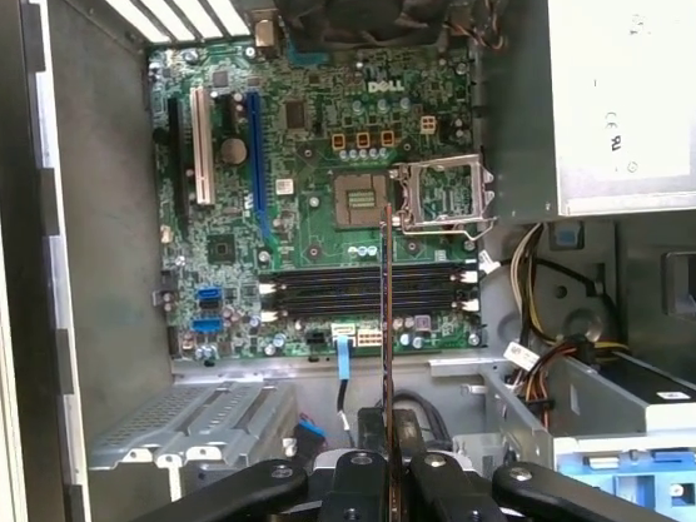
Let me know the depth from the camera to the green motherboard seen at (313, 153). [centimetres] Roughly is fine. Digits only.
38
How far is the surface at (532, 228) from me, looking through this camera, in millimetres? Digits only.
373
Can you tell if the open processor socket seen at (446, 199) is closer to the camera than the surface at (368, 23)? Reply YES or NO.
NO
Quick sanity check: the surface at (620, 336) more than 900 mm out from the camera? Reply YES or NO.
NO
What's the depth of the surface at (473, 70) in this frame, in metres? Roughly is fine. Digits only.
0.37
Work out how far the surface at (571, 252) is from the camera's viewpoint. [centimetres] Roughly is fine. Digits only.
38
